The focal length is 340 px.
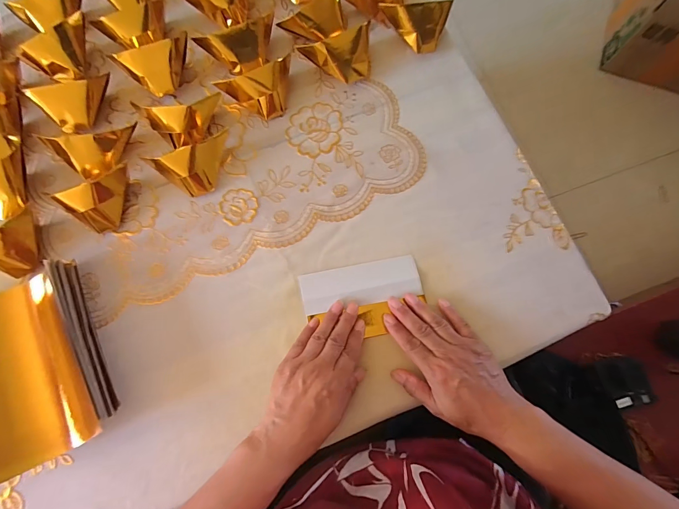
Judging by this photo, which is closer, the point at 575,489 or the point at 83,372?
the point at 575,489

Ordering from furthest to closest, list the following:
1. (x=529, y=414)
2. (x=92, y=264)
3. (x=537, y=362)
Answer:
(x=537, y=362) → (x=92, y=264) → (x=529, y=414)

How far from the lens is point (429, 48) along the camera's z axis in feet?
1.48

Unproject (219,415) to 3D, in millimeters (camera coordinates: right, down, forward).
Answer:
(-129, 173, 366)

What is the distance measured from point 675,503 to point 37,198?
0.68 meters

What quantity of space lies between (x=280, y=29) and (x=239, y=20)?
6.0 cm

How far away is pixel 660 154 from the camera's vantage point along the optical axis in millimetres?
1074

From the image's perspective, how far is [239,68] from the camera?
436 millimetres

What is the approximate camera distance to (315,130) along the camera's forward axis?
0.44 metres

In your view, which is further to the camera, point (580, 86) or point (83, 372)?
point (580, 86)

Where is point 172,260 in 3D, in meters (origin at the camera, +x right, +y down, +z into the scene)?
(-0.195, 0.007, 0.399)

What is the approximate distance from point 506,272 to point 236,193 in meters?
0.34

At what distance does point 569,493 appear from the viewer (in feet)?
0.93

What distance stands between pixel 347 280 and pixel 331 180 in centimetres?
12.7

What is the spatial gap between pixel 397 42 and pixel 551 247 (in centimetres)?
33.6

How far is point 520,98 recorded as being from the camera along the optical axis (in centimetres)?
118.0

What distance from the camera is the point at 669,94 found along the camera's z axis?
1049 mm

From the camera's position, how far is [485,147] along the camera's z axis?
43.3 cm

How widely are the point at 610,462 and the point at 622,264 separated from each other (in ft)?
3.08

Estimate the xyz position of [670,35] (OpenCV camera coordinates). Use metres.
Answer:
(0.876, -0.579, 0.903)

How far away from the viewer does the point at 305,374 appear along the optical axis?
0.34 m

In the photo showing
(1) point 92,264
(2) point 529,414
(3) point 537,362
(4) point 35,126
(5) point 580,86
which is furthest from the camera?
(5) point 580,86

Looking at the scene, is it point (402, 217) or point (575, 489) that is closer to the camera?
point (575, 489)
